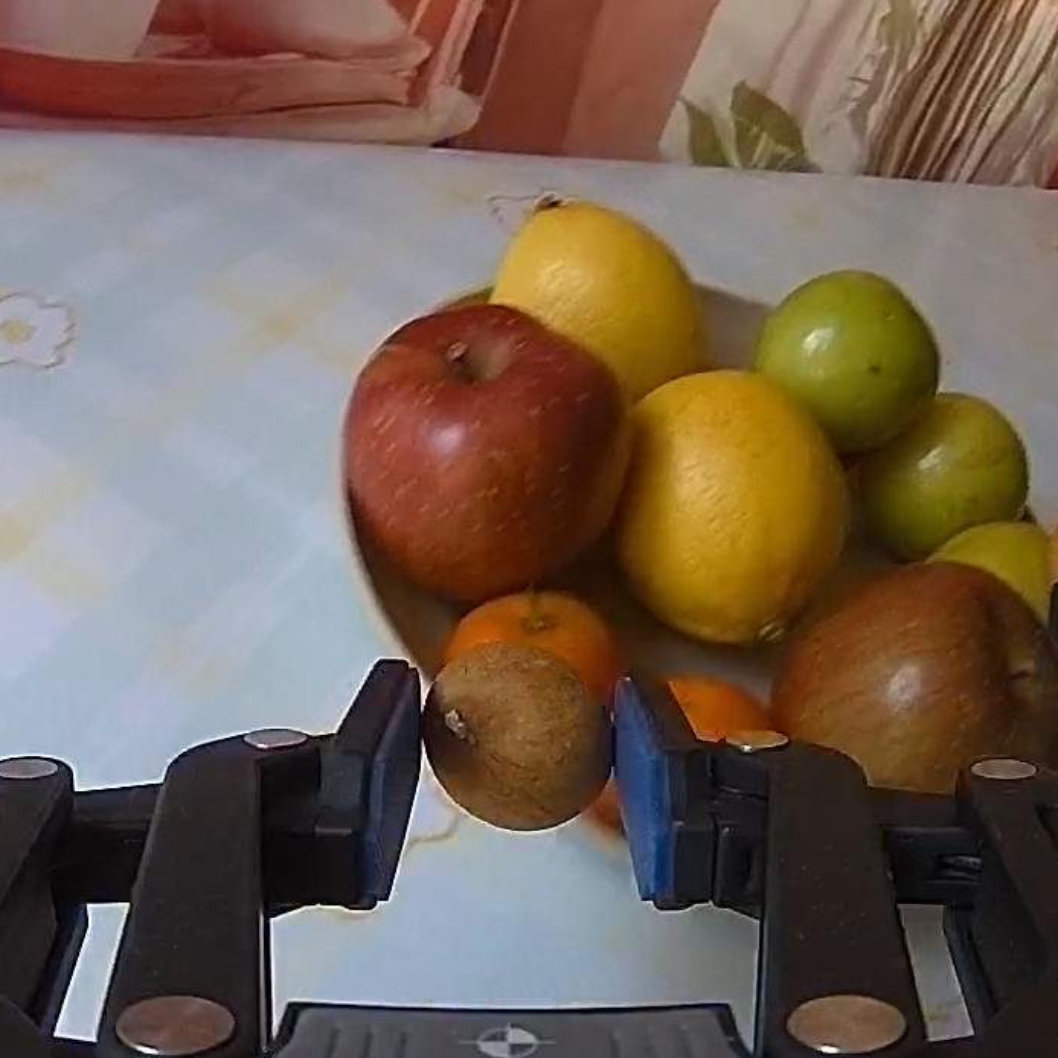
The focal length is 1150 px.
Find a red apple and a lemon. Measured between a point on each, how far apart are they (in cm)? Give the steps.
Red apple: at (485, 430), depth ≈ 22.2 cm
Lemon: at (730, 520), depth ≈ 23.8 cm
Difference in the image plane ≈ 5.5 cm
Depth difference = 23.8 − 22.2 = 1.6 cm
Straight-line distance = √(difference in the image plane² + depth difference²) = √(5.5² + 1.6²) = 5.7 cm
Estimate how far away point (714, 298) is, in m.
0.343
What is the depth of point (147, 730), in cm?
21.6
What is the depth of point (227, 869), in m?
0.081
